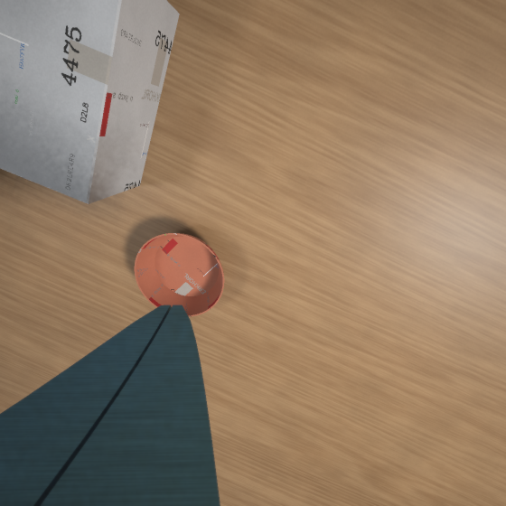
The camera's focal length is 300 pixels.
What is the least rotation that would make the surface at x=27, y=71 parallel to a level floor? 0 degrees.
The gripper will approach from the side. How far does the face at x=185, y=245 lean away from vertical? 90 degrees.
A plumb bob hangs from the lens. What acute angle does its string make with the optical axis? 23 degrees.
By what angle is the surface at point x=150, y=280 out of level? 67 degrees.
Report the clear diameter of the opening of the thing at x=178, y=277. 2.4 in.
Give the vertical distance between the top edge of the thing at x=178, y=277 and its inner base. 0.6 in.
